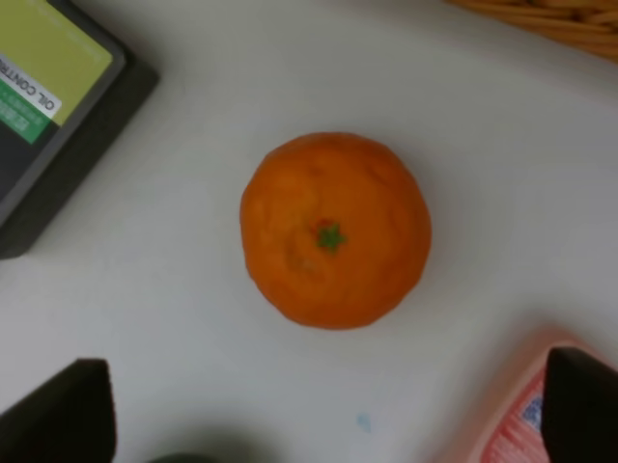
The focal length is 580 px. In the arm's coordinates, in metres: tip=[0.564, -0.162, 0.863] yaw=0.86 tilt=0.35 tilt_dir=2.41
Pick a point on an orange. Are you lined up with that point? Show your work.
Orange: pixel (335, 231)
Where the gripper would land: (319, 317)
Error right in the image ≈ 0.006 m
Error up in the image ≈ 0.029 m
Image right, in the arm's axes = (cos(yaw), sin(yaw)) = (cos(0.86), sin(0.86)) = (0.652, 0.758)
Image up, in the arm's axes = (-sin(yaw), cos(yaw)) = (-0.758, 0.652)
Move = error right × image right + error up × image up = 0.006 × (0.652, 0.758) + 0.029 × (-0.758, 0.652) = (-0.018, 0.023) m
Goal = tip + move = (0.564, -0.162) + (-0.018, 0.023) = (0.546, -0.139) m
Distance to move = √((-0.018)² + 0.023²) = 0.029 m
Lined up (within 0.02 m)? 0.029 ≥ 0.02, so no
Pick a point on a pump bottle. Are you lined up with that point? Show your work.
Pump bottle: pixel (48, 107)
Where the gripper would land: (319, 317)
Error right in the image ≈ -0.097 m
Error up in the image ≈ 0.073 m
Image right, in the arm's axes = (cos(yaw), sin(yaw)) = (cos(0.86), sin(0.86)) = (0.652, 0.758)
Image up, in the arm's axes = (-sin(yaw), cos(yaw)) = (-0.758, 0.652)
Move = error right × image right + error up × image up = -0.097 × (0.652, 0.758) + 0.073 × (-0.758, 0.652) = (-0.119, -0.026) m
Goal = tip + move = (0.564, -0.162) + (-0.119, -0.026) = (0.445, -0.188) m
Distance to move = √((-0.119)² + (-0.026)²) = 0.122 m
Lined up (within 0.02 m)? 0.122 ≥ 0.02, so no
